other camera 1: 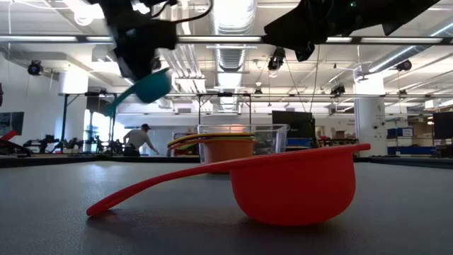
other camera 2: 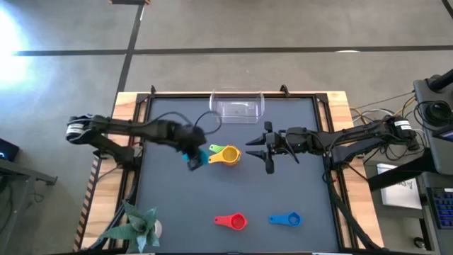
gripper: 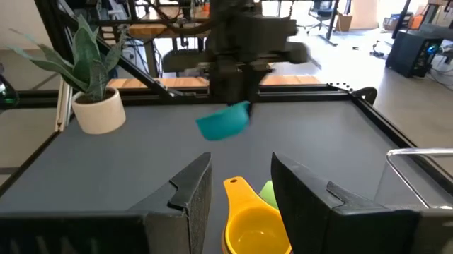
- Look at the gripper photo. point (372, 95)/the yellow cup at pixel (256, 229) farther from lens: point (372, 95)
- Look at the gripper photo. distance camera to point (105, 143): 460 mm
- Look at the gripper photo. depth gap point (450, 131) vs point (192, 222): 1801 mm
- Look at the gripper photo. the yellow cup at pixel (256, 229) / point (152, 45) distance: 1481 mm
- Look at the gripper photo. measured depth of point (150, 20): 1371 mm
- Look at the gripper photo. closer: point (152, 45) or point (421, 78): point (152, 45)
